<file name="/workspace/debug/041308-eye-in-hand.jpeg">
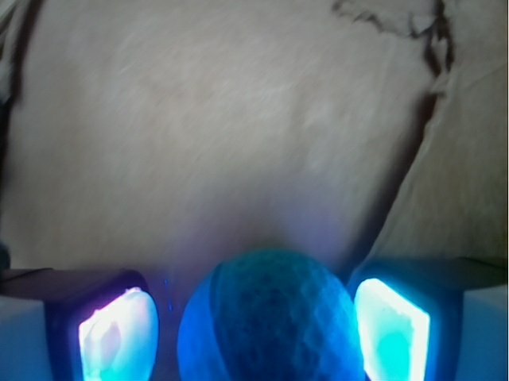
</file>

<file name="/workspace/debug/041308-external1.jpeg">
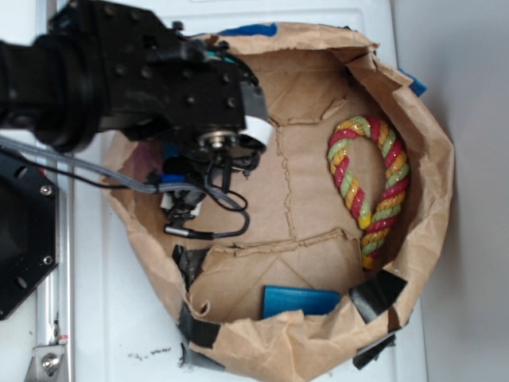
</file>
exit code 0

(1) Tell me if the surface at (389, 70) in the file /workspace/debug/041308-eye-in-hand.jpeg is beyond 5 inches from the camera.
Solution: no
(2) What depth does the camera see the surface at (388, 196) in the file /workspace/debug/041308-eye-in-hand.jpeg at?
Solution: About 3 inches from the camera.
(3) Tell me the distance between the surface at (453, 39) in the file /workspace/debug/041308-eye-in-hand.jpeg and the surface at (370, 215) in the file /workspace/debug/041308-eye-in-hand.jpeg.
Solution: ~2 inches
